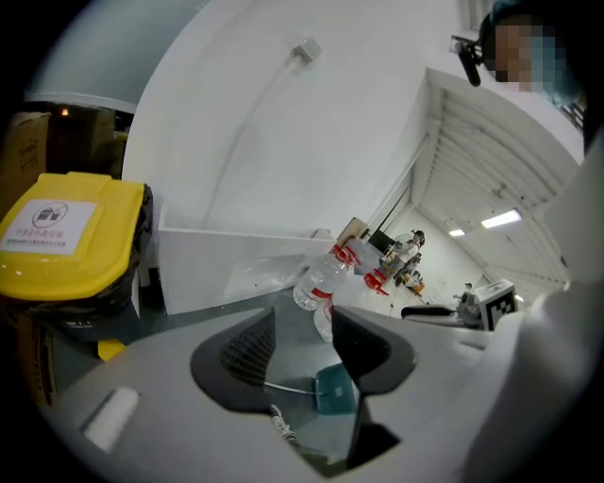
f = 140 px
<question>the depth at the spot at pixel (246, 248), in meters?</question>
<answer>It's about 0.522 meters away.</answer>
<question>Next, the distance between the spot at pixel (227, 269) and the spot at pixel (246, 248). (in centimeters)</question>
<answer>Looks like 12.6 centimeters.</answer>
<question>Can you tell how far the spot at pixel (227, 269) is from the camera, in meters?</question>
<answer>Its depth is about 0.534 meters.</answer>
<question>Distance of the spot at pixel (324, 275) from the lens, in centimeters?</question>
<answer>Approximately 89.8 centimeters.</answer>
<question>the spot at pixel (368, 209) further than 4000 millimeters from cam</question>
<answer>no</answer>
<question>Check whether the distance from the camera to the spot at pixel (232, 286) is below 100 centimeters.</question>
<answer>yes</answer>
